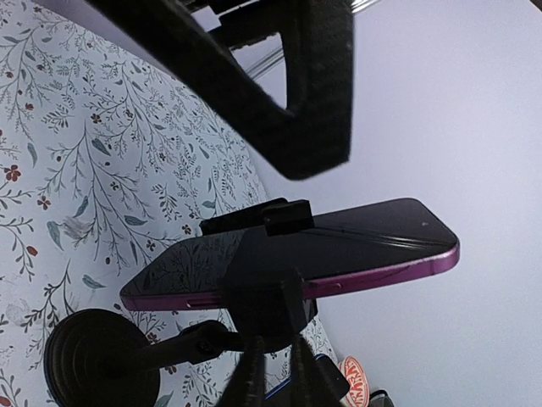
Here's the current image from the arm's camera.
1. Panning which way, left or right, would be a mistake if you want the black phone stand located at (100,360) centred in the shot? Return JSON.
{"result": "right"}
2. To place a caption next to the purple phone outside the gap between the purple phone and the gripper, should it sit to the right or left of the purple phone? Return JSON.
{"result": "right"}
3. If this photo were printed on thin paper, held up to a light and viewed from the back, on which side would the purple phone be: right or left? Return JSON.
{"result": "left"}
